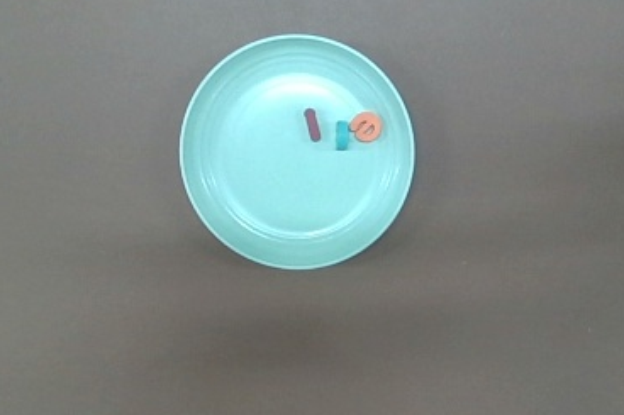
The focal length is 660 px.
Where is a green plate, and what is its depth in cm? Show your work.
Location: (295, 202)
Edges: (180, 152), (414, 152)
Span in pixels = 414 - 180 = 234 px
Physical span ~ 19.7 cm
Distance from the camera = focal length * physical span / span in pixels = 660 * 19.7 / 234 = 55.6 cm
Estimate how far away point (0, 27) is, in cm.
55.7
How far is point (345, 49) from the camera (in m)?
0.528
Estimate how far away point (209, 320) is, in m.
0.605
